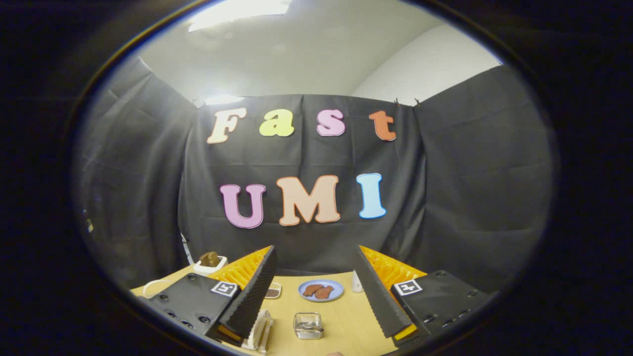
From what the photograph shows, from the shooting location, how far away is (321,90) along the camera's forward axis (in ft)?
6.624

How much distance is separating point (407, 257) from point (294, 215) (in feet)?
2.576

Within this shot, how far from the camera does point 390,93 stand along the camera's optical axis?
133.4 centimetres

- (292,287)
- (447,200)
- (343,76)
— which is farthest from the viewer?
(343,76)

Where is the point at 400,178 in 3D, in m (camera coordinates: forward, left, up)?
(0.927, -0.507, 0.046)

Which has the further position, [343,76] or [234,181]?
[343,76]

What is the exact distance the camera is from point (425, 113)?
0.906m

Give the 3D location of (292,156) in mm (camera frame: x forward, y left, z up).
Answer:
(930, 161, 186)

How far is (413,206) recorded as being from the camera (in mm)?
888

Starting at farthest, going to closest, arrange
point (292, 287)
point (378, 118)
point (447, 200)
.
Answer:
point (378, 118) → point (447, 200) → point (292, 287)

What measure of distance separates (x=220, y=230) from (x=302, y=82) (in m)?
2.175

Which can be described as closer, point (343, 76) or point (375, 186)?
point (375, 186)

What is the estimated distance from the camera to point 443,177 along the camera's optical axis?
2.581 feet

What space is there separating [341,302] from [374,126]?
3.830 feet

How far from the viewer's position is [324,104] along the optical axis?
3.357ft

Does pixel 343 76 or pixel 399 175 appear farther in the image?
pixel 343 76

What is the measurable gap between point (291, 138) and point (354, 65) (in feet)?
5.357

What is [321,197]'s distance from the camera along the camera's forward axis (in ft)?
2.945

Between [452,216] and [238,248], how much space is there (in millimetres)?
1301

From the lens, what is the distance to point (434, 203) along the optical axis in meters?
0.839

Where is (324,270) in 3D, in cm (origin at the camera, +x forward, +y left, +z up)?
(84.0, -2.5, -59.0)

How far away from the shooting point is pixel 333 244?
86.2 cm

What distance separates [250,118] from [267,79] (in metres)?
1.200
